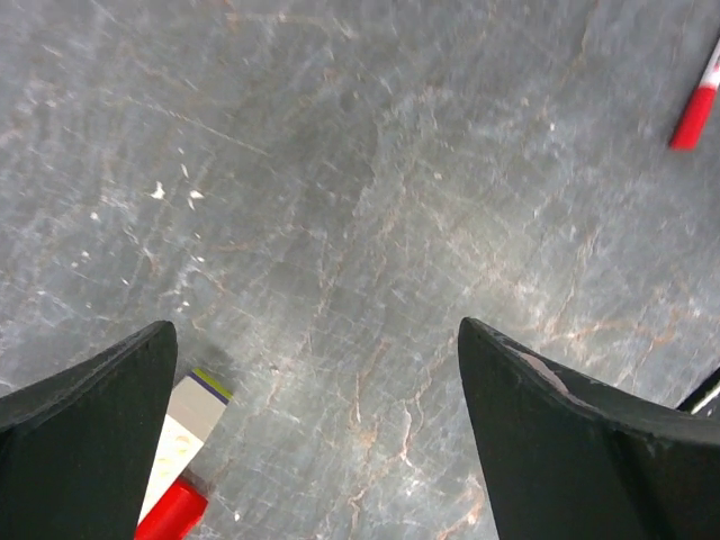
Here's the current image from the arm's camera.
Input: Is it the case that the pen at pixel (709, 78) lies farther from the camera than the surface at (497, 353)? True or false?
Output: true
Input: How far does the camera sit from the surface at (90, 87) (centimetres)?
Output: Roughly 30.4 cm.
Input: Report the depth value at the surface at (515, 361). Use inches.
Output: Maybe 4.3 in.
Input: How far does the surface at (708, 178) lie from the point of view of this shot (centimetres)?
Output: Looks like 33.3 cm.
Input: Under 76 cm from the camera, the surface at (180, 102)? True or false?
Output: true
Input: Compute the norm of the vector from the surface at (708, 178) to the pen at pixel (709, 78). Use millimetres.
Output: Close to 62 mm.
